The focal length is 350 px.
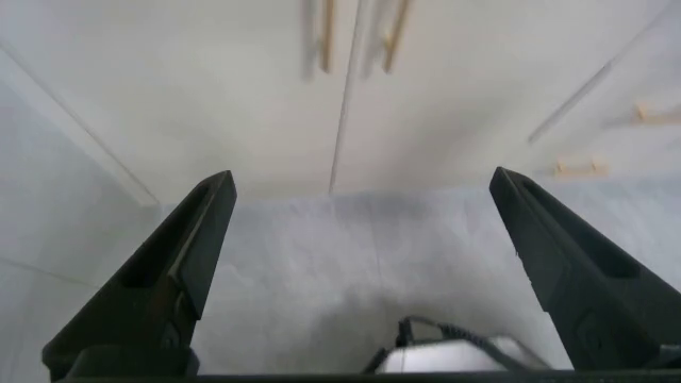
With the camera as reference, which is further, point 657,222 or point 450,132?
point 657,222

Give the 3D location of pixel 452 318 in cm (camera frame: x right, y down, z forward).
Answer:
(30.2, 32.1, 89.7)

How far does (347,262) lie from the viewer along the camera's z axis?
3.018 feet

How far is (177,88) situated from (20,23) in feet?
0.55

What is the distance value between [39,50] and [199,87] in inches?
7.07

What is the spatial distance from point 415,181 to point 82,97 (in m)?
0.69

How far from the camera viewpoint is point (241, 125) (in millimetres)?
580

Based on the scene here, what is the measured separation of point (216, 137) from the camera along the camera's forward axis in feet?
1.99

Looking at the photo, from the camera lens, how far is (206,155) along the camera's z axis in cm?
65.1

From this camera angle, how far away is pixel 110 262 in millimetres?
664

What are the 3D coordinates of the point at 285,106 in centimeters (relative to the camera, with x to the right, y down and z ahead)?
(-8.1, -14.0, 55.0)

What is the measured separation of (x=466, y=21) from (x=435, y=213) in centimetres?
63.4

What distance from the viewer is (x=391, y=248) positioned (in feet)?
3.10

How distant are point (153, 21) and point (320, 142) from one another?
1.089 ft

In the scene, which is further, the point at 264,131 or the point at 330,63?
the point at 264,131

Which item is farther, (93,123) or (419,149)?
(419,149)

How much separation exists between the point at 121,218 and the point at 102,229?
2.63 inches

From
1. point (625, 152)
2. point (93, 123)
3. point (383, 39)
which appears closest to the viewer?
point (383, 39)

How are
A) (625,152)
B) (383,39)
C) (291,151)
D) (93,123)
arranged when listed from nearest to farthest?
1. (383,39)
2. (93,123)
3. (291,151)
4. (625,152)

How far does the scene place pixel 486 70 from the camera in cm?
52.8

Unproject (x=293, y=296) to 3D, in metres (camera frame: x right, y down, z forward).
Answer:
(-0.109, 0.254, 0.873)

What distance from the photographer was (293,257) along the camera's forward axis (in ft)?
2.98

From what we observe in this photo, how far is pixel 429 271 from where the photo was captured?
0.94 metres
